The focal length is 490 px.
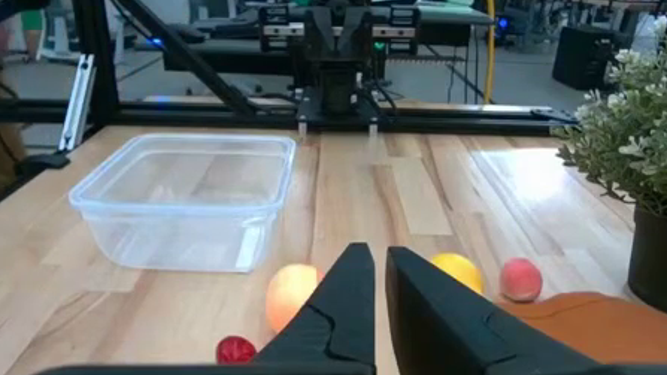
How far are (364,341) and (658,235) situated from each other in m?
0.375

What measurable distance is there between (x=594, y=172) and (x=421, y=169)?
0.915 ft

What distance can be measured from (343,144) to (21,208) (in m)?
0.405

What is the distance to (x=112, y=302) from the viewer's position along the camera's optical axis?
0.363 metres

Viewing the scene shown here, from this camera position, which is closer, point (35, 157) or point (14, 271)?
point (14, 271)

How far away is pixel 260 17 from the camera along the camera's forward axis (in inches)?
22.33

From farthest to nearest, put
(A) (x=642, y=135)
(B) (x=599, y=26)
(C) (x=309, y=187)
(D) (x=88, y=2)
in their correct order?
1. (B) (x=599, y=26)
2. (D) (x=88, y=2)
3. (C) (x=309, y=187)
4. (A) (x=642, y=135)

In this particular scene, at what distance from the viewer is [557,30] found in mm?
5110

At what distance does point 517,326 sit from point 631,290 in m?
0.403

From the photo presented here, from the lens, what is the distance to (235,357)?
0.295 metres

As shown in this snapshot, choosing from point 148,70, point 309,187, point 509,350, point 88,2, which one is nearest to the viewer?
point 509,350

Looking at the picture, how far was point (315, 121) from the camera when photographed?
0.728 meters

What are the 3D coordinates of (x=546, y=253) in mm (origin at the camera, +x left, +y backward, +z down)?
(-196, -449, 60)

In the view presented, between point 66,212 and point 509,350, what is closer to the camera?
point 509,350

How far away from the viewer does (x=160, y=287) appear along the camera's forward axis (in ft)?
1.253

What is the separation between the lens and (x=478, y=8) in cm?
117.0

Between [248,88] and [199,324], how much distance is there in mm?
731

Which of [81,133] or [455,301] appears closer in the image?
[455,301]

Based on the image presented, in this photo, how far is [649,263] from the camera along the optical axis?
375 millimetres

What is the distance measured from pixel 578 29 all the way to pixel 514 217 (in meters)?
4.920

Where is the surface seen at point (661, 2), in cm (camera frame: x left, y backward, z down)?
(-270.6, -400.0, -152.7)

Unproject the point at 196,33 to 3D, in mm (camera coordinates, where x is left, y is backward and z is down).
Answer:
(309, -1076, -345)

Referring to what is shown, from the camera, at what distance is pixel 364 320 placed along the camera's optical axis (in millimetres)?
71
